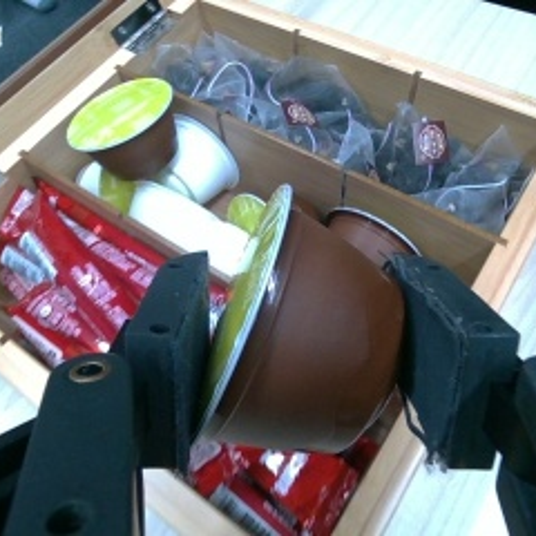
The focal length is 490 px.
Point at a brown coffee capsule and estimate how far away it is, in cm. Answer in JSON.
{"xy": [311, 340], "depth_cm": 8.0}
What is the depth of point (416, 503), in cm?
21.2
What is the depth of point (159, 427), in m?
0.075
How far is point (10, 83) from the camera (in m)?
0.239
